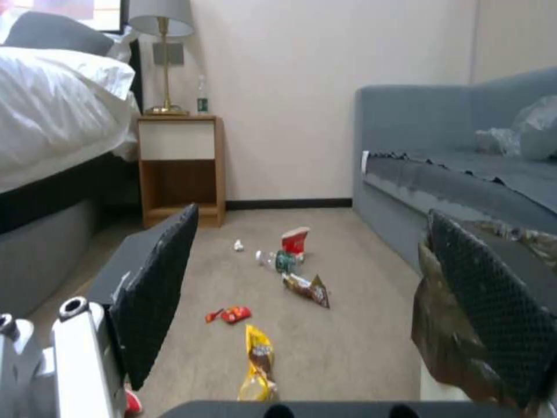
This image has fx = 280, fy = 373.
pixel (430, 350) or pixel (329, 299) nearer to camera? pixel (430, 350)
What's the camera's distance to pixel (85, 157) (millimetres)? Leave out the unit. 990
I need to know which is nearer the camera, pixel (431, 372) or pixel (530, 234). pixel (431, 372)
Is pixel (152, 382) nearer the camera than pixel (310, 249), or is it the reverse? pixel (152, 382)
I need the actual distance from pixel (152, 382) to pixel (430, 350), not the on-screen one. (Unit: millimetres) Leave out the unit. 511
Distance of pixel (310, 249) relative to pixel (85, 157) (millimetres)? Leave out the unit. 885
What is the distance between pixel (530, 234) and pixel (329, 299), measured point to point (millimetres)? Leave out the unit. 507
